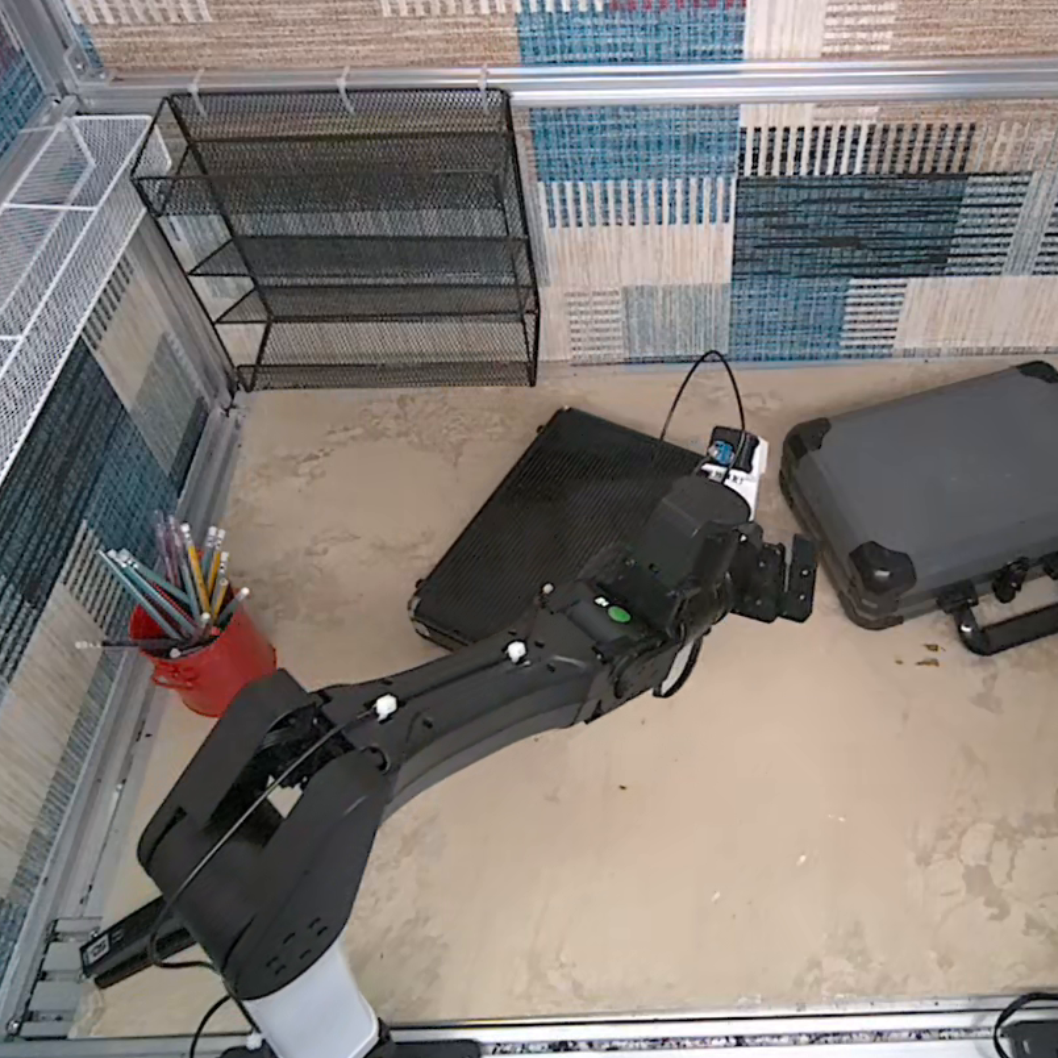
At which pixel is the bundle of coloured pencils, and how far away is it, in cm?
(201, 599), 90.2 cm
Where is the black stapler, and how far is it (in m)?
(167, 925), 0.797 m
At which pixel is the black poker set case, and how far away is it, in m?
(525, 530), 1.025 m
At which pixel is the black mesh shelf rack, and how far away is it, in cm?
(323, 238), 111.3 cm
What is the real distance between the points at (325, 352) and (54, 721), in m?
0.513
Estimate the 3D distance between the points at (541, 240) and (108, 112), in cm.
43.8
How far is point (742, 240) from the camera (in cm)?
113.7
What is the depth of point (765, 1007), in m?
0.798
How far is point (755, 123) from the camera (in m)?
1.021
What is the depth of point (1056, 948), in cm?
81.7
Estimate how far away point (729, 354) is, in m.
1.265
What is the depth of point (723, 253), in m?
1.140
